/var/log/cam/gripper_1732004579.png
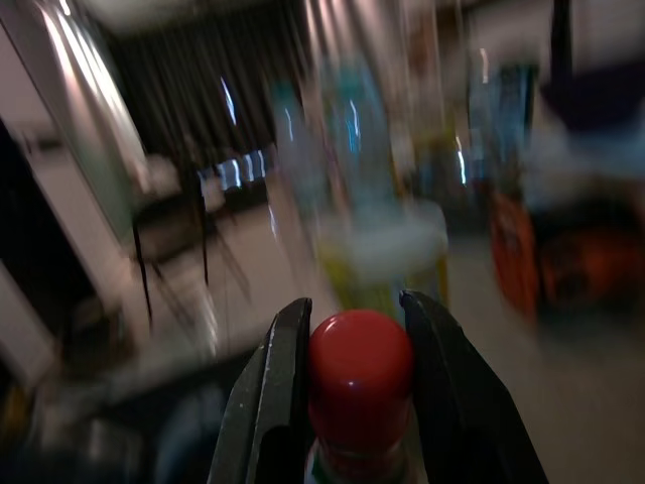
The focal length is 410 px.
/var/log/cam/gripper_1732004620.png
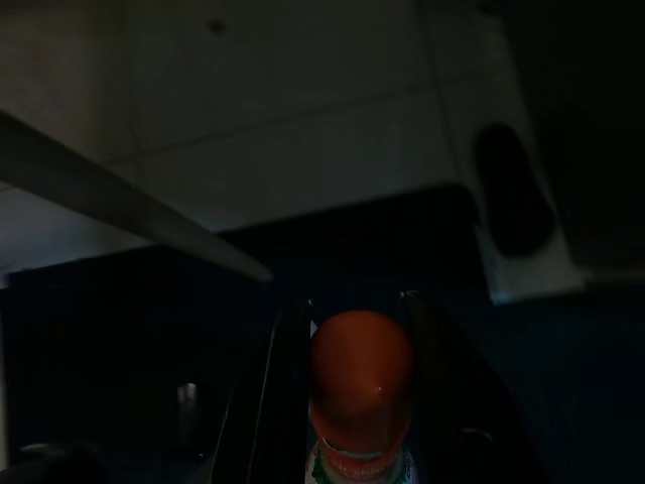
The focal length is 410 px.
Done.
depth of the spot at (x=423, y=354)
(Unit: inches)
Around 3in
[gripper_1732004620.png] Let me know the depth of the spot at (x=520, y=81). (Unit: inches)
Around 25in
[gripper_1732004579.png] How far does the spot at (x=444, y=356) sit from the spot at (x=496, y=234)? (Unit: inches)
Around 12in
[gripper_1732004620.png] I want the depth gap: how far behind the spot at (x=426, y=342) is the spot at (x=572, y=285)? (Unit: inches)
Around 19in
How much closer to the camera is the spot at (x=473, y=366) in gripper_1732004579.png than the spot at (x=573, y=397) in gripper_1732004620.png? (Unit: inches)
20in
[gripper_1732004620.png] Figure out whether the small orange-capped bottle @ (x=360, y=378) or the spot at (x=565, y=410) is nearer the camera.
The small orange-capped bottle @ (x=360, y=378)
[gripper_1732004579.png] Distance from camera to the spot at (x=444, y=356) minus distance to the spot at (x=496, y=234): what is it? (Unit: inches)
Around -11in
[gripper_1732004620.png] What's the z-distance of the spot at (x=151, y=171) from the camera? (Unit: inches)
Around 31in
